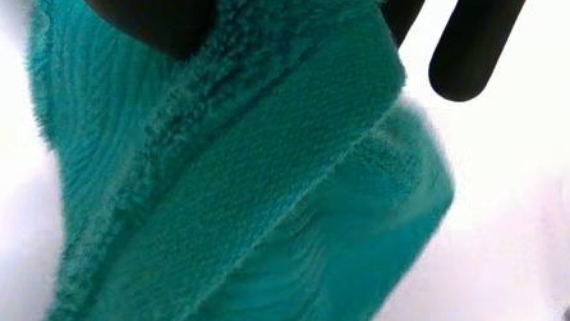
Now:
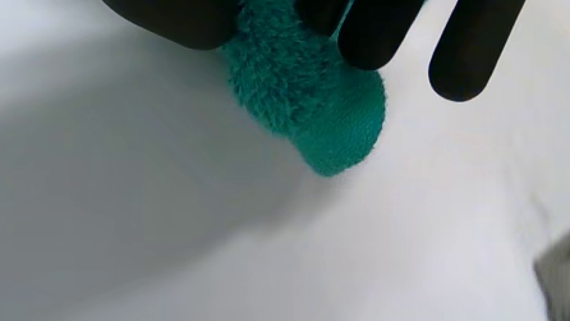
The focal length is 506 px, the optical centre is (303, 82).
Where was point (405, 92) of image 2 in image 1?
[448, 143]
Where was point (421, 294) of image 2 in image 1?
out of view
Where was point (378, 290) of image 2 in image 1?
[398, 319]
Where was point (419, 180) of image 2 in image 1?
[451, 225]
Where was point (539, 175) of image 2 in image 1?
out of view
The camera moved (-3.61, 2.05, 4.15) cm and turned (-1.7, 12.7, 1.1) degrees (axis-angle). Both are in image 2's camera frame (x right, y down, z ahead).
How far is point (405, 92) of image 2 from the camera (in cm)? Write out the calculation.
Match in image 1: (448, 143)
Lens distortion: small
Corrected for the turn = (448, 143) rotated by (1.7, -12.7, -1.1) degrees = (333, 124)
Shift in x = 333 − 405 = -72 px
Pixels from centre = 333 − 303 = 30 px
Depth = (focal length × move right − pixels from centre × move ahead) / shift = (506 × (-3.61) − 30 × 4.15) / (-72) = (-1826.66 − 124.5) / (-72) = -1951.16 / (-72) = 27.1 cm
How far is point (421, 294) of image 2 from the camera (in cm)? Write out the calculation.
Match in image 1: out of view, so can't triangulate
Estimated depth ≈ 20.8 cm
